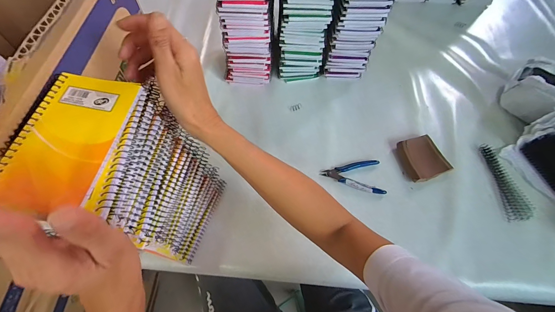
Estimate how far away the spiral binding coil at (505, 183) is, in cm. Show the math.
Opposite edges: (478, 147), (527, 220)
Real span across the view ≈ 17.8 cm
Apparent span = √((527 - 478)² + (220 - 147)²) = 88 px
Focal length ≈ 270 px
Depth = focal length × real span / apparent span = 270 × 17.8 / 88 = 54.6 cm
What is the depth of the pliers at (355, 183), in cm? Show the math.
Opposite edges: (319, 173), (387, 192)
Real span across the view ≈ 13.8 cm
Apparent span = √((387 - 319)² + (192 - 173)²) = 71 px
Depth = focal length × real span / apparent span = 270 × 13.8 / 71 = 52.5 cm
